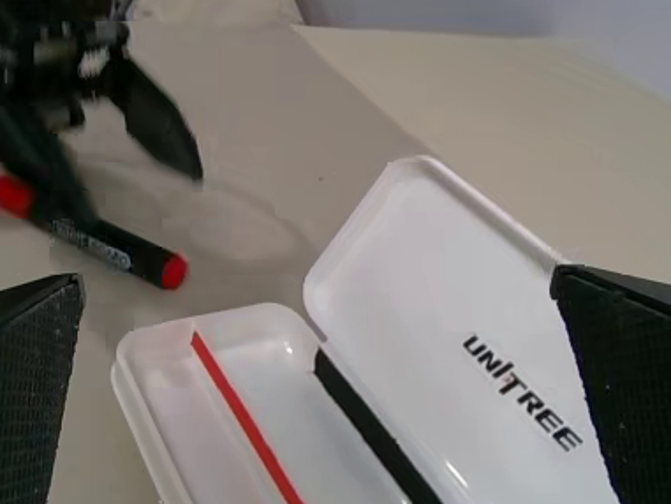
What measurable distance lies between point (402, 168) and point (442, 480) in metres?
0.12

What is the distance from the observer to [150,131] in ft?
0.99

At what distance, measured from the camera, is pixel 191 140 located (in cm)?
30.4

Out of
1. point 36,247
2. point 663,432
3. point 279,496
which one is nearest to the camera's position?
point 663,432

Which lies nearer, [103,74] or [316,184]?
[103,74]

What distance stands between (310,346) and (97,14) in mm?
172

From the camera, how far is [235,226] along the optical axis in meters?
0.40

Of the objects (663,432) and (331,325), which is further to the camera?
(331,325)

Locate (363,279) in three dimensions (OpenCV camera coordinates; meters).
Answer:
(0.011, 0.011, 0.297)

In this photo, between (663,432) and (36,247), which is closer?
(663,432)

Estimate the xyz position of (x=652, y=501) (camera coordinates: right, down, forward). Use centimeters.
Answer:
(3.5, 2.8, 8.1)

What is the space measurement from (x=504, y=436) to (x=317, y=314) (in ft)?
0.33

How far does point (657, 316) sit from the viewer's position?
8.1 centimetres

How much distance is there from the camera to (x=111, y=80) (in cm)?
30.6

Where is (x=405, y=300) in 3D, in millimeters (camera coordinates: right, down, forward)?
(27, 19, 282)

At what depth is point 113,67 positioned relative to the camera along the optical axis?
30.3 cm

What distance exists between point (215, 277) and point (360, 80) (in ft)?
1.18

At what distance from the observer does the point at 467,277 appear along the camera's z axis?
26.7 centimetres

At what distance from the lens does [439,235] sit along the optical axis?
0.28 metres

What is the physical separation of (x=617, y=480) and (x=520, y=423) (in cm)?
15.9

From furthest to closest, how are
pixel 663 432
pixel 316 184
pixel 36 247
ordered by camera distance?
pixel 316 184 → pixel 36 247 → pixel 663 432

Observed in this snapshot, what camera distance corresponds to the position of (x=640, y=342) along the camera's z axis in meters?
0.09

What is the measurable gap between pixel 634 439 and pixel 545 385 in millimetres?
160
